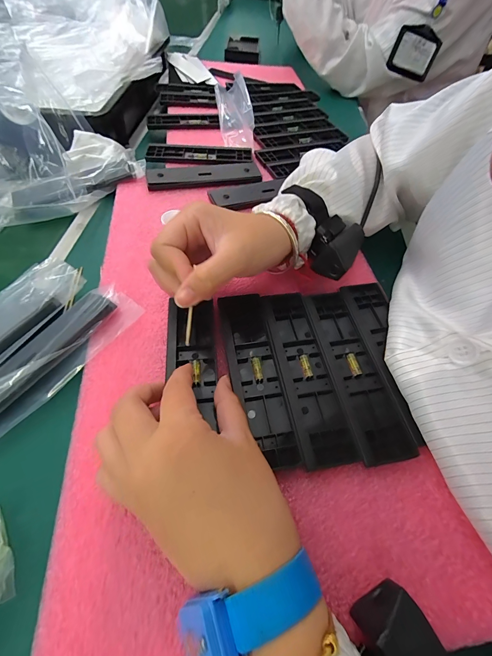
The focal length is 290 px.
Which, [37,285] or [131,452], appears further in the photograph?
[37,285]

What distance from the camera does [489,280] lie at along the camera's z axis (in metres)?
0.221

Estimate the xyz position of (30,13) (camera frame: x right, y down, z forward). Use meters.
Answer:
(-0.367, -0.536, 0.495)

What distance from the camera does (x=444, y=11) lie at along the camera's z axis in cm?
57.6

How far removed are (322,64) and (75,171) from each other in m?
0.611

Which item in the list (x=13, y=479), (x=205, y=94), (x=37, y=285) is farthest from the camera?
(x=205, y=94)

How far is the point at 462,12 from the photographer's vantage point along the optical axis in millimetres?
591

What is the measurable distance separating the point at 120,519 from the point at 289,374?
158 millimetres

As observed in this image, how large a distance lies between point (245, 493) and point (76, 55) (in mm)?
675

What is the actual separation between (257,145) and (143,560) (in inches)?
20.58

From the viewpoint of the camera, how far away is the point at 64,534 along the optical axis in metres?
0.181

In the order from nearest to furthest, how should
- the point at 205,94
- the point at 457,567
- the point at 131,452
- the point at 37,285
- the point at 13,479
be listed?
the point at 131,452 < the point at 457,567 < the point at 13,479 < the point at 37,285 < the point at 205,94

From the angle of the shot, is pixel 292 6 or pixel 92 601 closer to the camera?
pixel 92 601

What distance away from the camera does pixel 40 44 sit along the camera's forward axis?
18.45 inches

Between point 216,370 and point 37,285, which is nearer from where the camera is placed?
point 216,370

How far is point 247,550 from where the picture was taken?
5.47 inches

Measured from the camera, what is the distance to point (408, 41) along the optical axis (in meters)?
0.603

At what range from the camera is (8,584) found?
0.170 metres

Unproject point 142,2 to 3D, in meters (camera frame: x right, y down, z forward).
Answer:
(-0.201, -0.630, 0.561)

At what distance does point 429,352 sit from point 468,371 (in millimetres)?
27

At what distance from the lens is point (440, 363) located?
0.214 m

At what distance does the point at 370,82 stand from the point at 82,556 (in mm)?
914

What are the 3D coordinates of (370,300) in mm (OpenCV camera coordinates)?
(128, -29, 300)
